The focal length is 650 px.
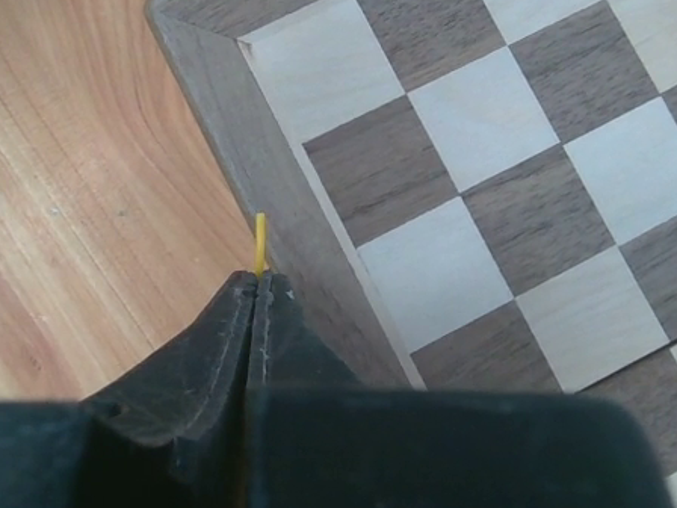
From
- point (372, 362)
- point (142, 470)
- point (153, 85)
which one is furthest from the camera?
point (153, 85)

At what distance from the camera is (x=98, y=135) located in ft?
0.609

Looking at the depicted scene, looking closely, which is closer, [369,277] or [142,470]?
[142,470]

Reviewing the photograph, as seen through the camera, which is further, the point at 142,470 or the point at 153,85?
the point at 153,85

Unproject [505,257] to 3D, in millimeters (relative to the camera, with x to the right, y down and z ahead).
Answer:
(43, 1, 173)

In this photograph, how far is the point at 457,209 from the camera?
0.564 feet

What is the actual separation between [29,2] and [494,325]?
164mm

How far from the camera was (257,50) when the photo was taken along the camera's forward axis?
16.7cm

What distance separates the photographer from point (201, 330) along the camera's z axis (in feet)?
0.346

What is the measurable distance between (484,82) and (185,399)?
0.128 m

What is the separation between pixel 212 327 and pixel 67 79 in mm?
118

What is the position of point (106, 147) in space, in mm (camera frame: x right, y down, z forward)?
(-69, -32, 186)

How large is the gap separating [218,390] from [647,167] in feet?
0.468

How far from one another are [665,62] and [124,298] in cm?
16.4

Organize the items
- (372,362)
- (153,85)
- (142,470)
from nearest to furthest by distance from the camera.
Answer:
(142,470) → (372,362) → (153,85)

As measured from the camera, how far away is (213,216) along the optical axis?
7.45 inches

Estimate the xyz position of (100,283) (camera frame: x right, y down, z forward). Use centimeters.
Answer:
(-7.0, 0.9, 18.5)

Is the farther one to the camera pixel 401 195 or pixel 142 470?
pixel 401 195

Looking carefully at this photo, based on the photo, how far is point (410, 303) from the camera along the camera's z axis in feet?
0.556

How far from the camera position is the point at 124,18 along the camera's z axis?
0.187 meters

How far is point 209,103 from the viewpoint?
6.50 inches

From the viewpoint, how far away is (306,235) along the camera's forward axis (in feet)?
0.548
